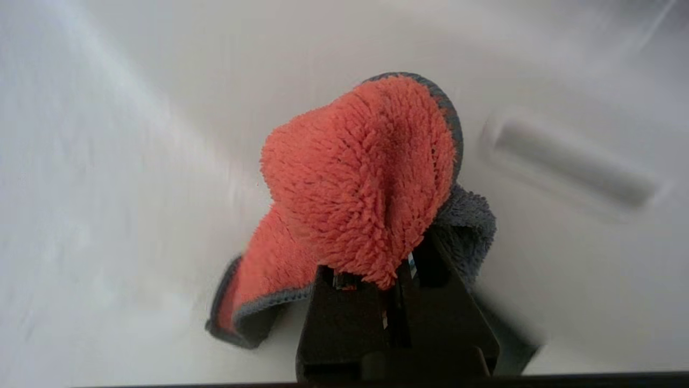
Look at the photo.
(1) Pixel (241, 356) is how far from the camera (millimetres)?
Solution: 168 mm.
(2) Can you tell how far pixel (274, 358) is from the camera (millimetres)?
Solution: 169 mm.
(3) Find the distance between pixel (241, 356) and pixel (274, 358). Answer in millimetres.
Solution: 16 mm.
